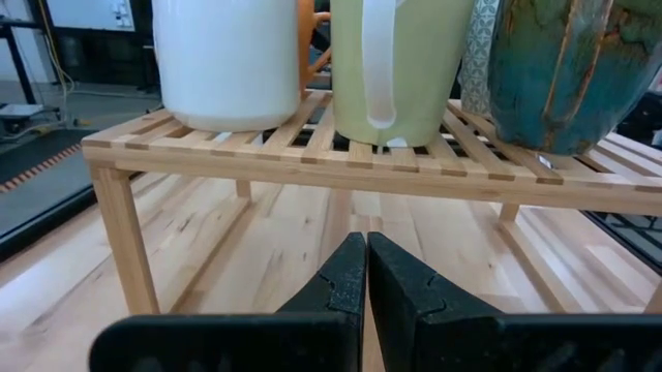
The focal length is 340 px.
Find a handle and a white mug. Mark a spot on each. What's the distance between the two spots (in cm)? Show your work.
Handle: pixel (560, 114), depth ≈ 20.5 cm
White mug: pixel (223, 40), depth ≈ 20.5 cm
Difference across the image ≈ 21.2 cm
Depth difference = 20.5 − 20.5 = 0.0 cm
Straight-line distance = √(difference across the image² + depth difference²) = √(21.2² + 0.0²) = 21.2 cm
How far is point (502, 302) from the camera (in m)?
0.35
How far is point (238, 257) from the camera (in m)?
0.39
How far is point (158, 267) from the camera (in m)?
0.37
